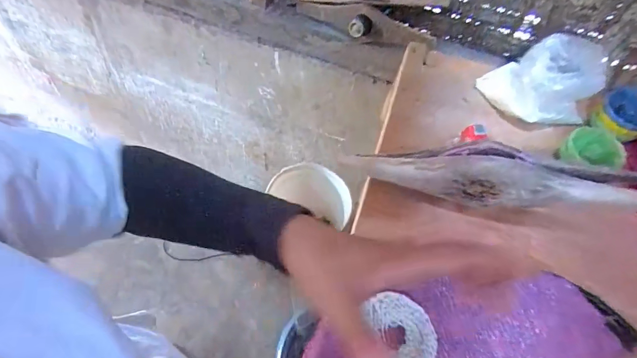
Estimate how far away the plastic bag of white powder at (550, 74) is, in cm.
48.8
